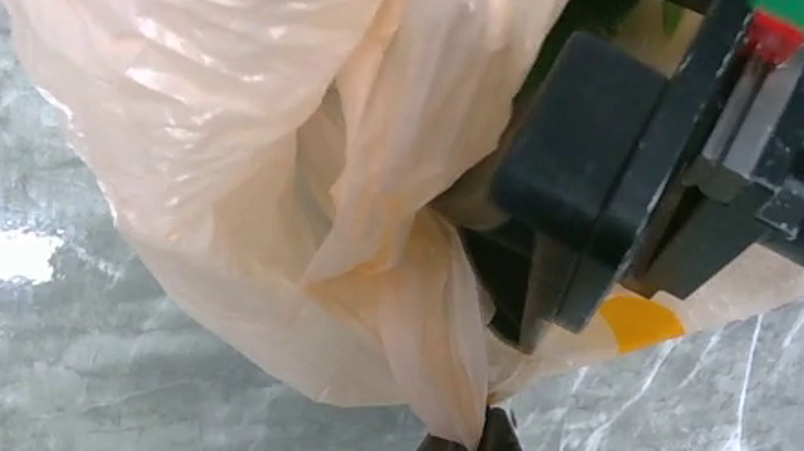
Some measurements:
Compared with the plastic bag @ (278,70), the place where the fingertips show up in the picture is lower.
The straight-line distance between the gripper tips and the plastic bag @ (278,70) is 7.6 centimetres.
